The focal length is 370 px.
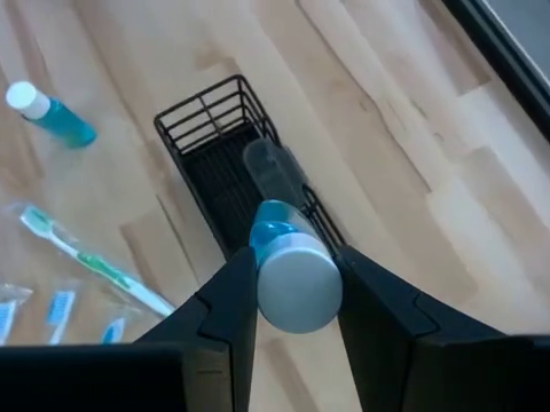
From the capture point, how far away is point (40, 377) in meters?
0.034

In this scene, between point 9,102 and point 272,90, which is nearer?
point 9,102

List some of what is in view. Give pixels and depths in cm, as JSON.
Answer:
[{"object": "small blue bottle", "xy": [289, 266], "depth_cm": 9.6}]

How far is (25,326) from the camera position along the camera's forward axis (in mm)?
340

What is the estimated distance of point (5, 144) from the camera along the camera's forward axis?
365 millimetres

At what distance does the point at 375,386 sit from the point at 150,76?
384mm

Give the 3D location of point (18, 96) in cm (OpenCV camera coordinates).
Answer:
(-19.8, -8.5, 28.1)

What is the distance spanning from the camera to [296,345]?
0.344 meters

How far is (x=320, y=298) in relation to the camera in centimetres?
9.6

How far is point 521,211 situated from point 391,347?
395 millimetres

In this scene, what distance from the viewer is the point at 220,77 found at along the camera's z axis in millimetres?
388

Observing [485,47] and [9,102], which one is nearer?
[9,102]

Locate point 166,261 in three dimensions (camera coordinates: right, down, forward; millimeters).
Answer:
(-104, 53, 355)

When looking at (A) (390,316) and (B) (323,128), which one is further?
(B) (323,128)

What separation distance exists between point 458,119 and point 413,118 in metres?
0.049

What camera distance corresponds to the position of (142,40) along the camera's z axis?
0.391 m

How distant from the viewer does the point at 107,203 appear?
36.0cm

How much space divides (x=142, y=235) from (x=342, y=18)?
30.9cm
